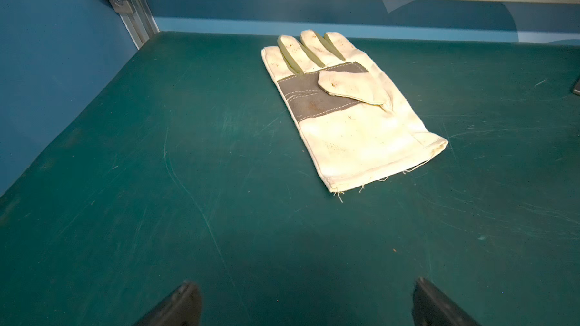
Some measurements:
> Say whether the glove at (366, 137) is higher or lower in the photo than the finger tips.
The glove at (366, 137) is higher in the photo.
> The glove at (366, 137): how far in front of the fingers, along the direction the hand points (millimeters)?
Something like 135mm.
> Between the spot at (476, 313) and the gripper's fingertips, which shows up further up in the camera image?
In the camera image, the gripper's fingertips appear further up.
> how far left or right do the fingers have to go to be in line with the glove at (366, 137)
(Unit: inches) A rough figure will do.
2in to the right or so.
